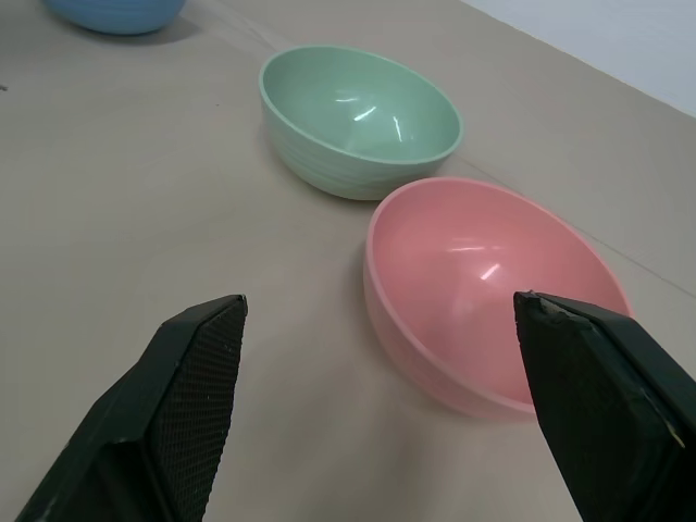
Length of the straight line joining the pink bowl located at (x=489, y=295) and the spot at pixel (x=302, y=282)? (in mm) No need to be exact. ~105 mm.
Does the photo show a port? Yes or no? No.
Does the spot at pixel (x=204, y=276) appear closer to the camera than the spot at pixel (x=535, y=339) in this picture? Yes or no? No.
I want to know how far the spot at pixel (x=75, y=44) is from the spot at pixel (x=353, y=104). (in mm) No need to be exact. ~210 mm.
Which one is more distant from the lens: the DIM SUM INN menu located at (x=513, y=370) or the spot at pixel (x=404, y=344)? Not visible.
